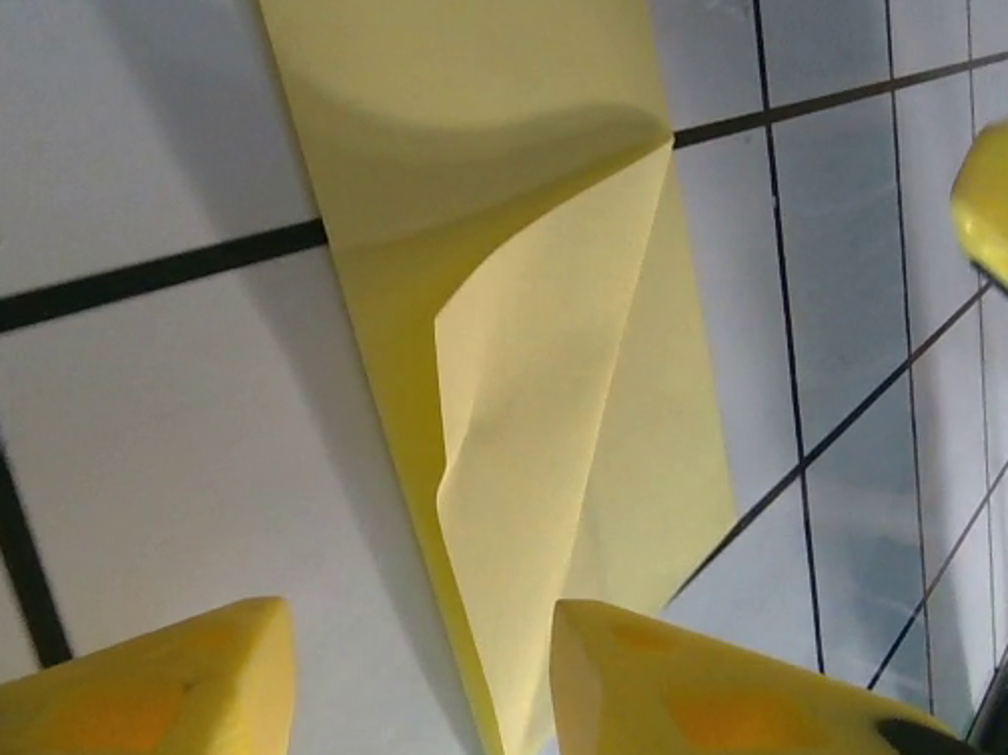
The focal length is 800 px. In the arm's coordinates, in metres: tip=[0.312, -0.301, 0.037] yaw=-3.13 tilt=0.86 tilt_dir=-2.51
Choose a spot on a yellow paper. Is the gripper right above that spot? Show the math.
Yellow paper: pixel (453, 9)
Where the gripper would land: (290, 587)
Gap right in the picture ~ 0.030 m
Gap up in the picture ~ 0.091 m
Picture right, in the arm's axes = (cos(yaw), sin(yaw)) = (cos(-3.13), sin(-3.13)) = (-1.000, -0.012)
Picture up, in the arm's axes = (-sin(yaw), cos(yaw)) = (0.012, -1.000)
Move = gap right * picture right + gap up * picture up = 0.030 * (-1.000, -0.012) + 0.091 * (0.012, -1.000) = (-0.029, -0.091) m
New position = tip + move = (0.312, -0.301) + (-0.029, -0.091) = (0.283, -0.392) m
Length of the move = sqrt((-0.029)**2 + (-0.091)**2) = 0.096 m
Lined up (within 0.02 m)? 0.096 >= 0.02, so no
